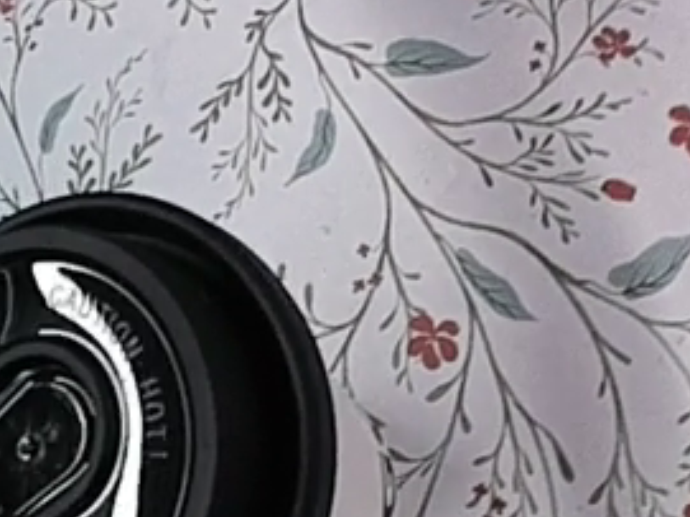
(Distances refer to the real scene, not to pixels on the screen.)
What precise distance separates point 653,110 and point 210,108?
14.1cm

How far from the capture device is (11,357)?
124mm

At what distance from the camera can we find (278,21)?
287 mm

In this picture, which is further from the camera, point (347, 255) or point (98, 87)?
point (98, 87)

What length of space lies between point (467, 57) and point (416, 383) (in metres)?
0.10

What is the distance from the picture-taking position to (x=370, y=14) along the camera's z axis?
277 mm

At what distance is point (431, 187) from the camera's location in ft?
0.82

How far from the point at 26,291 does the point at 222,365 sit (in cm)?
3.5

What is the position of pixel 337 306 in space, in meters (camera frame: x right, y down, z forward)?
(-0.002, 0.014, 0.248)

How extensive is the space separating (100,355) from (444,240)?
139 mm

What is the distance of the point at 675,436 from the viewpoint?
20.9 cm

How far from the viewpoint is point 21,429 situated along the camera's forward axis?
12.3cm

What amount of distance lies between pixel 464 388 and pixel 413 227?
49mm

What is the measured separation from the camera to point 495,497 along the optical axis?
0.22 metres

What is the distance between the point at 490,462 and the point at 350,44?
137 millimetres

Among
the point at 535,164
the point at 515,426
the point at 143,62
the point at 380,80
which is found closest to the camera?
the point at 515,426

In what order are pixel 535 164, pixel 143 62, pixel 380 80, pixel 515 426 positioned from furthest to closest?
pixel 143 62 > pixel 380 80 > pixel 535 164 > pixel 515 426

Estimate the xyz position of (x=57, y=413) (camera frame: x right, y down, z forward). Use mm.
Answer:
(-42, 23, 122)

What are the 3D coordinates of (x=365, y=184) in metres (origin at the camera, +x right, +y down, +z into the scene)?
(0.006, -0.022, 0.257)

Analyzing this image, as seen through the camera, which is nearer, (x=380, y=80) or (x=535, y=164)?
(x=535, y=164)

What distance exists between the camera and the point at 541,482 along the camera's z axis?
21.5cm

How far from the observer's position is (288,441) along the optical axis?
123 millimetres

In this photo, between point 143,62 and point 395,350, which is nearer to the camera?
point 395,350
